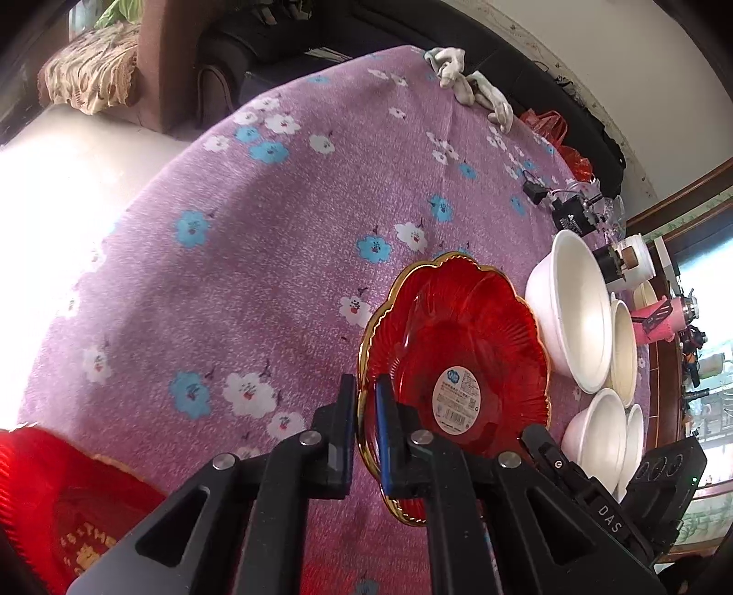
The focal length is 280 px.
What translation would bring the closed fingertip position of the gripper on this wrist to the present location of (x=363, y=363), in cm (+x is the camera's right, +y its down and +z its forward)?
(-0.1, -1.1, -0.8)

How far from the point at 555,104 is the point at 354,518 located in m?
1.548

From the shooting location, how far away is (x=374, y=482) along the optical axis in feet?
0.456

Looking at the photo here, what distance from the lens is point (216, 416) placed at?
0.384ft

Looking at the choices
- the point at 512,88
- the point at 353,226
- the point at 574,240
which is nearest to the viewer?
the point at 353,226

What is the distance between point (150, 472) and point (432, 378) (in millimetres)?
171

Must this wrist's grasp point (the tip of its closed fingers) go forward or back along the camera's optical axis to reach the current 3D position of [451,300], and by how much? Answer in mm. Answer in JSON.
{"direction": "forward", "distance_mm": 41}

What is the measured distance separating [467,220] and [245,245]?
186mm

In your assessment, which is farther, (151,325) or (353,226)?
(353,226)

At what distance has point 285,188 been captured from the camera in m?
0.162

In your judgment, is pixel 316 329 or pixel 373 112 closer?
pixel 316 329

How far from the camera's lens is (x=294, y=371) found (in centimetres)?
14.0

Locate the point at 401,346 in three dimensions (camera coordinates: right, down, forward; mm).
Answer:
(19, 21, 151)

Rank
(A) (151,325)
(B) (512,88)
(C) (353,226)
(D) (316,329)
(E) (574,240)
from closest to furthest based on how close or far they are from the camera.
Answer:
(A) (151,325)
(D) (316,329)
(C) (353,226)
(E) (574,240)
(B) (512,88)

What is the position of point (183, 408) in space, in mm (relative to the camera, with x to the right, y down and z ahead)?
(-89, 49, 110)

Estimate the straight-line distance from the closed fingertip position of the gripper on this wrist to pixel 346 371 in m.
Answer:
0.024

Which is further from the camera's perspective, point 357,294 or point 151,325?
point 357,294

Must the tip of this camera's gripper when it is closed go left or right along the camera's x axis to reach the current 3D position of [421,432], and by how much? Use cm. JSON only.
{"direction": "right", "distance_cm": 1.7}

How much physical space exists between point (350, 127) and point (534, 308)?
0.714 ft

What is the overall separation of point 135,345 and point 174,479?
0.070m

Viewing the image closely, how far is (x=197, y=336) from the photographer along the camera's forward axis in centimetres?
12.2

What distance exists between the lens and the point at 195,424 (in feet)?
0.364

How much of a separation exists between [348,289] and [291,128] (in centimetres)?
12.9

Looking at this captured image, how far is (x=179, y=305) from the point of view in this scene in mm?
120

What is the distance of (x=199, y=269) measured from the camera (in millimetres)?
129

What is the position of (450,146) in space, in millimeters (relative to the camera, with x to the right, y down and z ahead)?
(95, -181, 266)

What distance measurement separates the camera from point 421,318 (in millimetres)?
161
